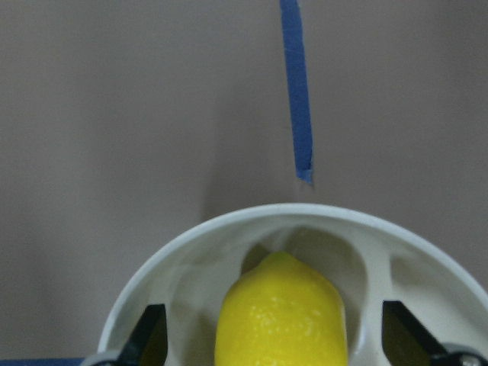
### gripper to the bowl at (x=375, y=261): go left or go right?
Right

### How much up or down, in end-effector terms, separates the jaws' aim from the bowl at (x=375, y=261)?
1.4 cm up

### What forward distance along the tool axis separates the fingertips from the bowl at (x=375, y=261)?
2.8 cm

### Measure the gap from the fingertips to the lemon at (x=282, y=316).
2.4 cm

